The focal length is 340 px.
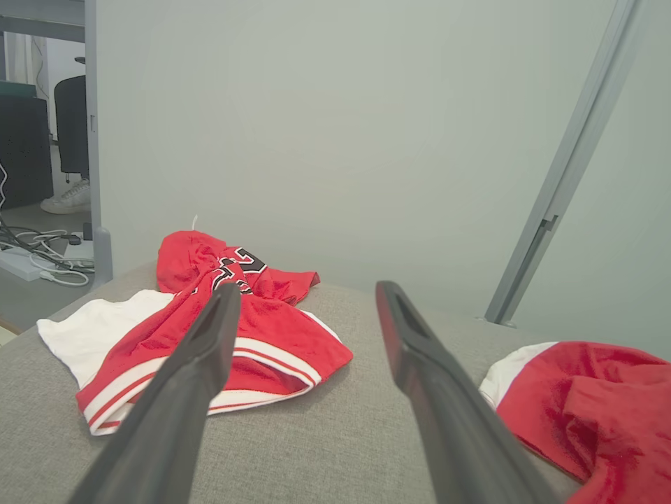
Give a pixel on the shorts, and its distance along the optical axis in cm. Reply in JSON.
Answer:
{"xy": [637, 414], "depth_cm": 25.9}

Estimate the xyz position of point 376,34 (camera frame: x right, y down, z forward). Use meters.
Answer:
(0.074, -0.399, 0.624)

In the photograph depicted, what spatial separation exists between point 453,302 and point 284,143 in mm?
518

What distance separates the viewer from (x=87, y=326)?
0.309 meters

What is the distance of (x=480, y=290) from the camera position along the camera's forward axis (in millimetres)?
797

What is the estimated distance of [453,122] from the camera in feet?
2.208

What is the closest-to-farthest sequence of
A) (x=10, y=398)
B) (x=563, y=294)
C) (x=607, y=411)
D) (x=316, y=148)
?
(x=10, y=398) < (x=607, y=411) < (x=316, y=148) < (x=563, y=294)

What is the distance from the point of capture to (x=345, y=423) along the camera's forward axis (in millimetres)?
269

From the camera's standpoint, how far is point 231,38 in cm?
63.7

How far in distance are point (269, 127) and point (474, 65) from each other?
40.6cm

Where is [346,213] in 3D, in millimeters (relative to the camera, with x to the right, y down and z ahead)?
(21, -85, 754)

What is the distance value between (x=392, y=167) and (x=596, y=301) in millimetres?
547

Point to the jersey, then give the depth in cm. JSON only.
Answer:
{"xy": [264, 325], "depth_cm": 31.5}

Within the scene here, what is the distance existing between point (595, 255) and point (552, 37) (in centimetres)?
44.4

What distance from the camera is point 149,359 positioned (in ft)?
0.854

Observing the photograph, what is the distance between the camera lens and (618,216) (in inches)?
28.27

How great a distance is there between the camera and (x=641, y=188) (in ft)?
2.272

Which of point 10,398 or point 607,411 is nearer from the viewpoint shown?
point 10,398
